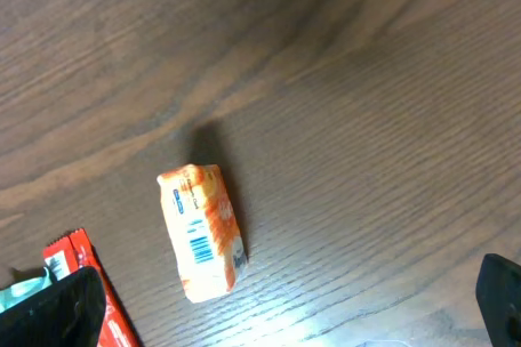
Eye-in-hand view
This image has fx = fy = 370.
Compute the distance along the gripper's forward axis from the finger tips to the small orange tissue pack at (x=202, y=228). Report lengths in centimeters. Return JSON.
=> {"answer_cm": 10}
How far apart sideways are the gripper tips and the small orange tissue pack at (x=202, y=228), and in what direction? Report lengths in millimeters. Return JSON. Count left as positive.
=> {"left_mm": 44}
